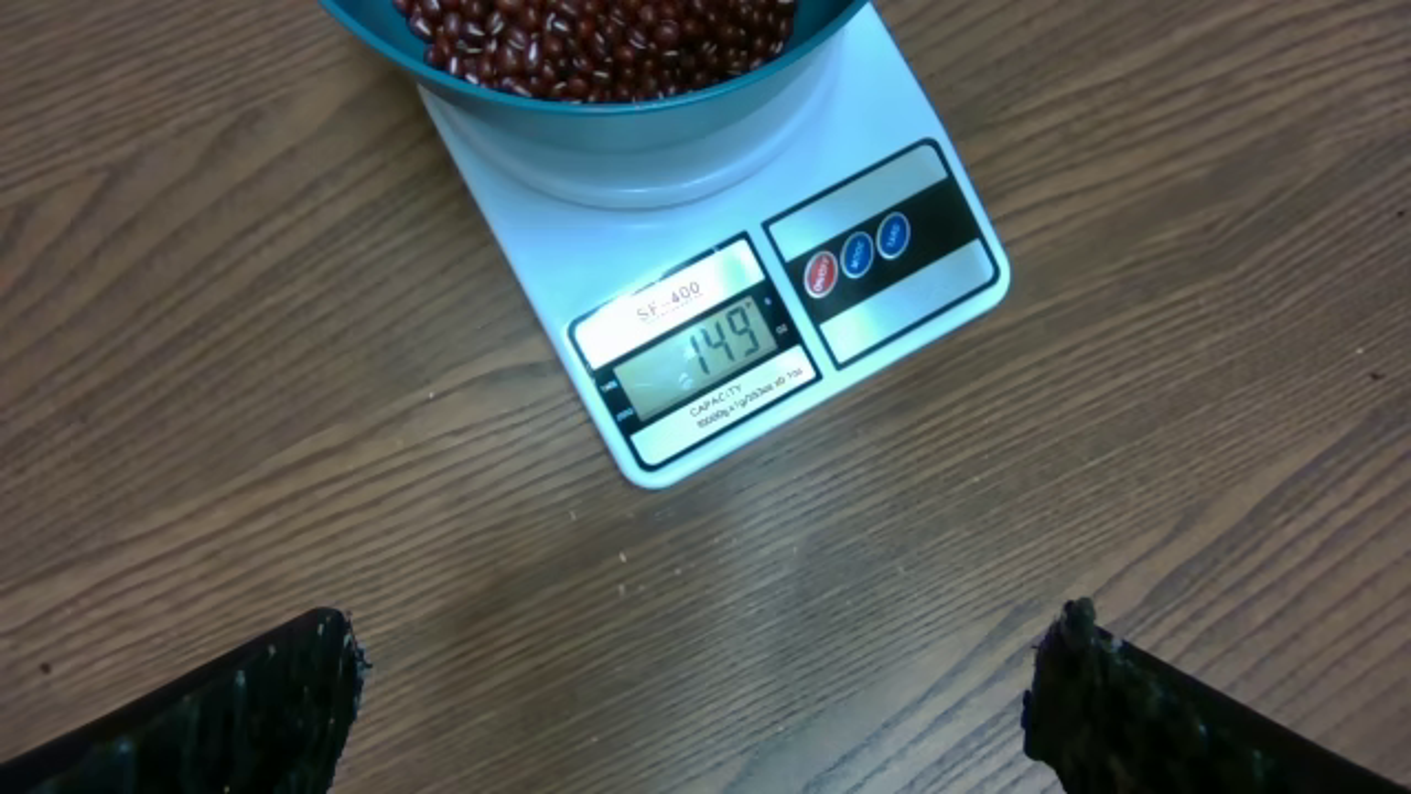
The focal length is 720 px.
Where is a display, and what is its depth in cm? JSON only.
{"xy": [722, 342], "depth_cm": 23.7}
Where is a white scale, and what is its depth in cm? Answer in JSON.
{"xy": [741, 263], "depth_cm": 23.7}
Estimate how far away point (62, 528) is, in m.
0.24
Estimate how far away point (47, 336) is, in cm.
24.3
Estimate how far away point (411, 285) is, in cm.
25.2
